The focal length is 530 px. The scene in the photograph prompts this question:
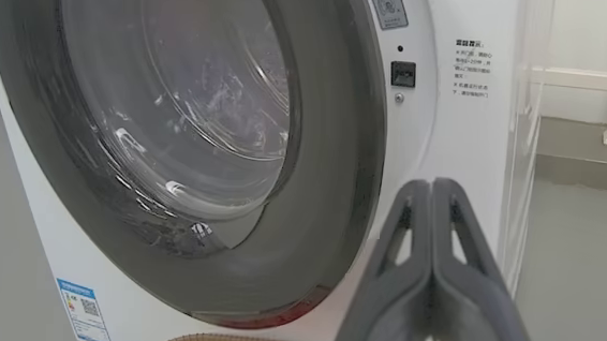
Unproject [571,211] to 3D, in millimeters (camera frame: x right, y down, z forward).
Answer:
(587, 93, 1086)

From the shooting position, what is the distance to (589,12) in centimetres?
119.6

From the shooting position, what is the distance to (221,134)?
615mm

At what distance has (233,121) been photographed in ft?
1.970

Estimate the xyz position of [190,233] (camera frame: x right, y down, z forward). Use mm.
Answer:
(-116, 65, 595)

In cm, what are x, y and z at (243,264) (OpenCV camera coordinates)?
(-5.7, 9.3, 55.4)

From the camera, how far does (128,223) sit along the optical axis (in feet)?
2.056

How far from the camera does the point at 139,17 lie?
0.604 meters

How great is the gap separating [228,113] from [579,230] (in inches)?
31.14

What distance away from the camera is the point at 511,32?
0.379 metres

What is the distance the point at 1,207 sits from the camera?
4.435 feet

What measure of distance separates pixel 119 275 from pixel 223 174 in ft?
0.754

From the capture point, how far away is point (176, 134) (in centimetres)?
64.7

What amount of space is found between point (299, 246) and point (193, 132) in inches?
8.50

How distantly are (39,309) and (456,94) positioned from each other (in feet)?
2.803

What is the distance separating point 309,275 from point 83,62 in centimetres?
34.0

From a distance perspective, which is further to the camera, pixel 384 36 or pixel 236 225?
pixel 236 225

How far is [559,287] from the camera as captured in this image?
2.858 feet

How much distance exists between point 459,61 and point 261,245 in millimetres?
261
